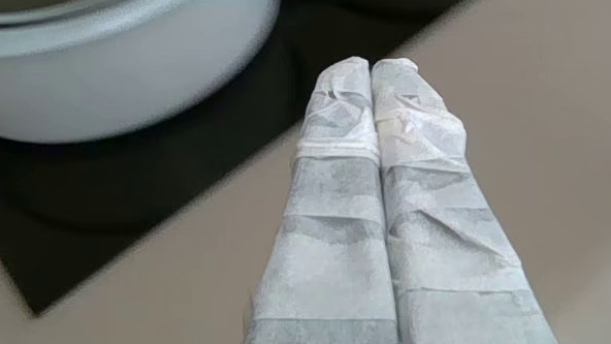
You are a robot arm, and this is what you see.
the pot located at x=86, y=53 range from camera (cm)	45.8
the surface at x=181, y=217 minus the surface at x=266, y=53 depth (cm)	-10.3
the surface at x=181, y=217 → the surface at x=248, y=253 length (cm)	6.0
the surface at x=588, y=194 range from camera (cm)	48.1
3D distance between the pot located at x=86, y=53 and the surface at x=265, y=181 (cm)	15.8
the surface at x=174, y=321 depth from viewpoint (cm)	44.3
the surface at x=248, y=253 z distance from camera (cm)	47.1
